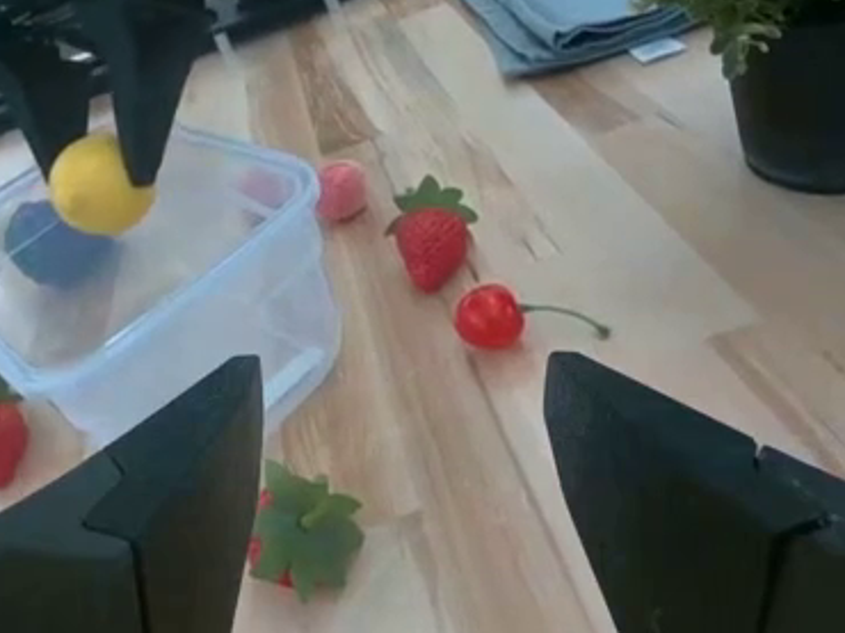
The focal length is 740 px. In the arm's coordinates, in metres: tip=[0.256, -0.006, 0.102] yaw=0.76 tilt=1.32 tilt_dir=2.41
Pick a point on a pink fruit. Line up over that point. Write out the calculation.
Pink fruit: pixel (341, 177)
Going straight down, the gripper lands: below the image
Gap right in the image ~ -0.040 m
Gap up in the image ~ 0.256 m
Image right, in the arm's axes = (cos(yaw), sin(yaw)) = (cos(0.76), sin(0.76)) = (0.725, 0.689)
Image up, in the arm's axes = (-sin(yaw), cos(yaw)) = (-0.689, 0.725)
Move = gap right * image right + gap up * image up = -0.040 * (0.725, 0.689) + 0.256 * (-0.689, 0.725) = (-0.205, 0.158) m
New position = tip + move = (0.256, -0.006) + (-0.205, 0.158) = (0.051, 0.152) m
Distance to move = sqrt((-0.205)**2 + 0.158**2) = 0.259 m
Lined up before moving (within 0.02 m)? 0.259 >= 0.02, so no
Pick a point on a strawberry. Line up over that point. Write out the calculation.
Strawberry: pixel (432, 236)
Going straight down, the gripper lands: below the image
Gap right in the image ~ 0.001 m
Gap up in the image ~ 0.183 m
Image right, in the arm's axes = (cos(yaw), sin(yaw)) = (cos(0.76), sin(0.76)) = (0.725, 0.689)
Image up, in the arm's axes = (-sin(yaw), cos(yaw)) = (-0.689, 0.725)
Move = gap right * image right + gap up * image up = 0.001 * (0.725, 0.689) + 0.183 * (-0.689, 0.725) = (-0.125, 0.133) m
New position = tip + move = (0.256, -0.006) + (-0.125, 0.133) = (0.131, 0.127) m
Distance to move = sqrt((-0.125)**2 + 0.133**2) = 0.183 m
Lined up before moving (within 0.02 m)? 0.183 >= 0.02, so no
